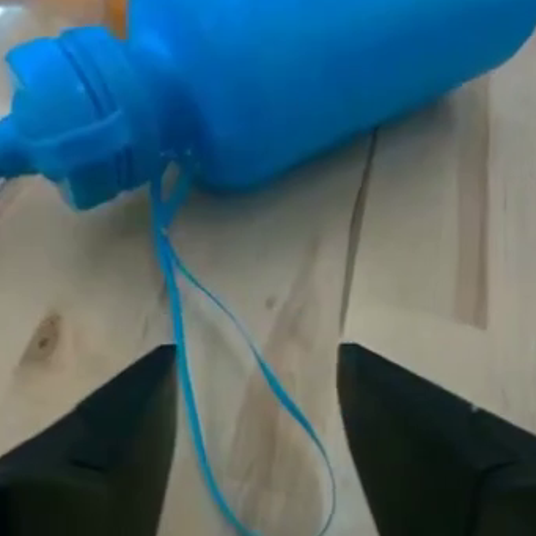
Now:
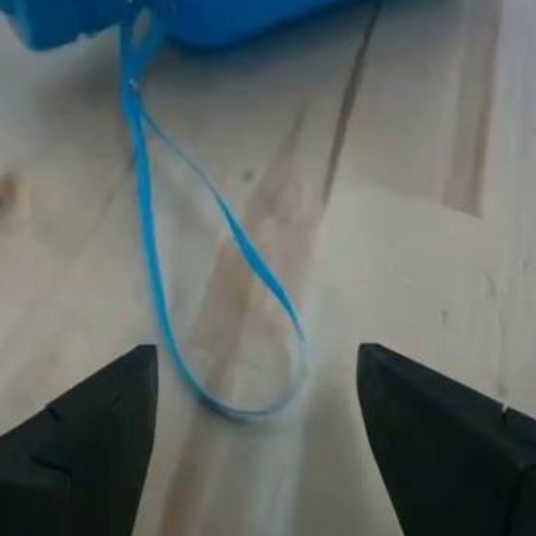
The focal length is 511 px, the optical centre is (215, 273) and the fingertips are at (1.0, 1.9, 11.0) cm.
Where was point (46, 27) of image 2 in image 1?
[87, 190]
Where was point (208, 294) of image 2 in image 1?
[239, 426]
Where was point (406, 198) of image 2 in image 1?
[416, 315]
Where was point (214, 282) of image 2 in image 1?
[244, 413]
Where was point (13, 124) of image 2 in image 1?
[56, 266]
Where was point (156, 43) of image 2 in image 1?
[183, 189]
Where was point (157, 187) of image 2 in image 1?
[188, 320]
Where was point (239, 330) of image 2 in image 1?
[270, 460]
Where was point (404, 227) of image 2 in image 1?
[417, 344]
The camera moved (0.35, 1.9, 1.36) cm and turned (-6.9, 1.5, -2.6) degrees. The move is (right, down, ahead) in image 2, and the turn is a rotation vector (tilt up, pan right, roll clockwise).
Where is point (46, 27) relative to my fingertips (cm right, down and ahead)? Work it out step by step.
Same point in image 1: (87, 190)
Lens distortion: small
Without the rotation = (87, 190) rotated by (6.9, -1.5, 2.6) degrees = (74, 118)
Parallax in y = 118 - 27 = 91 px
Pixels from centre = 118 - 273 = -155 px
Depth = (focal length * move down - pixels from centre * move ahead) / parallax = (511 * 1.9 - (-155) * 1.36) / 91 = (970.9 - (-210.8)) / 91 = 1181.7 / 91 = 13.0 cm
Right of the camera = (x - centre x) * depth / focal length = (46 - 215) * 13.0 / 511 = -4.3 cm
Down from the camera = (y - centre y) * depth / focal length = (27 - 273) * 13.0 / 511 = -6.3 cm
Offset = (right, down, depth) - fingertips = (-4.3, -6.3, 13.0) - (1.0, 1.9, 11.0) = (-5.3, -8.2, 2.0) cm
If I closed now, would that point be between the fingertips? no
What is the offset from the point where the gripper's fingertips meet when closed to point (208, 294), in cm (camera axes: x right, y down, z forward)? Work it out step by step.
Same point in image 1: (239, 426)
Lens distortion: small
Without the rotation = (239, 426) rotated by (6.9, -1.5, 2.6) degrees = (220, 362)
Parallax in y = 362 - 294 = 68 px
Pixels from centre = 362 - 273 = 89 px
Depth = (focal length * move down - pixels from centre * move ahead) / parallax = (511 * 1.9 - 89 * 1.36) / 68 = (970.9 - 121.04) / 68 = 849.86 / 68 = 12.5 cm
Right of the camera = (x - centre x) * depth / focal length = (208 - 215) * 12.5 / 511 = -0.2 cm
Down from the camera = (y - centre y) * depth / focal length = (294 - 273) * 12.5 / 511 = 0.5 cm
Offset = (right, down, depth) - fingertips = (-0.2, 0.5, 12.5) - (1.0, 1.9, 11.0) = (-1.2, -1.4, 1.5) cm
If I closed now, would that point be between the fingertips? no
